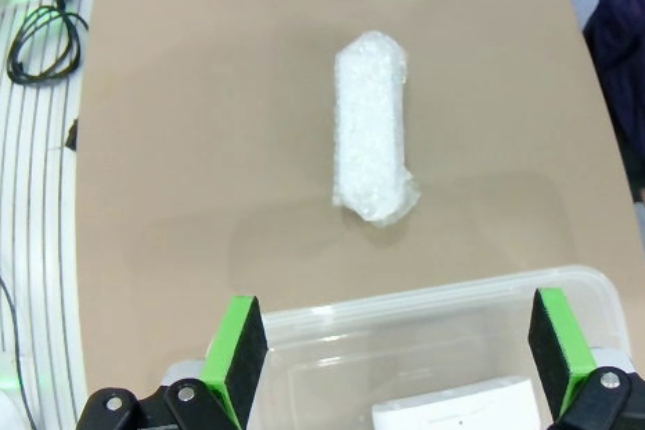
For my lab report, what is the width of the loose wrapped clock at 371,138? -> Approx. 6.0 centimeters.
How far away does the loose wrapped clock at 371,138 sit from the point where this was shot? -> Approx. 42.5 centimeters.
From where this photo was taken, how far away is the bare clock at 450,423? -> Approx. 36.1 centimeters.
